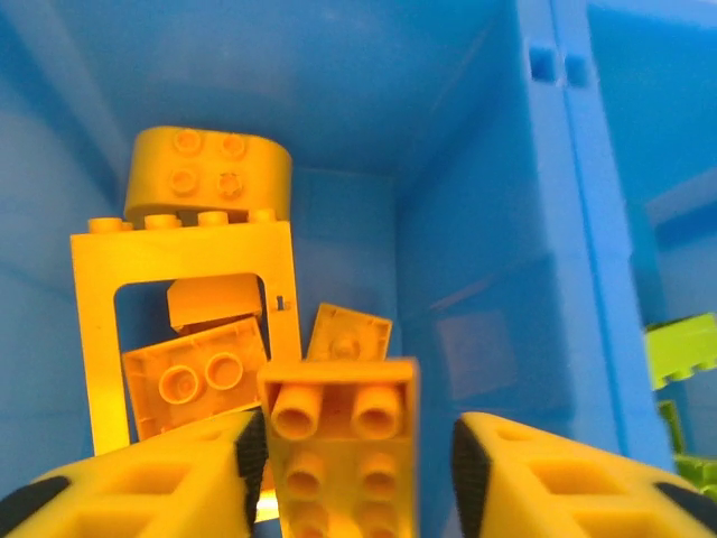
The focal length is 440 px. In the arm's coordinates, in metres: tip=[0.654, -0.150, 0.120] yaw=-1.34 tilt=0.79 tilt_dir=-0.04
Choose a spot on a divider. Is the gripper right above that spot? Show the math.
Divider: at (560, 224)
Going straight down, the gripper lands at: (358, 433)
Gap right in the picture ≈ 0.044 m
Gap up in the picture ≈ 0.044 m
Picture right, in the arm's axes = (cos(yaw), sin(yaw)) = (cos(-1.34), sin(-1.34)) = (0.229, -0.973)
Picture up, in the arm's axes = (-sin(yaw), cos(yaw)) = (0.973, 0.229)
Move = gap right · picture right + gap up · picture up = 0.044 · (0.229, -0.973) + 0.044 · (0.973, 0.229) = (0.053, -0.033) m
Goal = tip + move = (0.654, -0.150) + (0.053, -0.033) = (0.707, -0.183) m
Length of the move = √(0.053² + (-0.033)²) = 0.062 m
Lined up (within 0.02 m)? 0.062 ≥ 0.02, so no
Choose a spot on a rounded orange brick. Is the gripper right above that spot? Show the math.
Rounded orange brick: at (207, 168)
Going straight down, the gripper lands at: (358, 433)
Gap right in the picture ≈ -0.042 m
Gap up in the picture ≈ 0.088 m
Picture right, in the arm's axes = (cos(yaw), sin(yaw)) = (cos(-1.34), sin(-1.34)) = (0.229, -0.973)
Picture up, in the arm's axes = (-sin(yaw), cos(yaw)) = (0.973, 0.229)
Move = gap right · picture right + gap up · picture up = -0.042 · (0.229, -0.973) + 0.088 · (0.973, 0.229) = (0.076, 0.061) m
Goal = tip + move = (0.654, -0.150) + (0.076, 0.061) = (0.730, -0.089) m
Length of the move = √(0.076² + 0.061²) = 0.097 m
Lined up (within 0.02 m)? 0.097 ≥ 0.02, so no
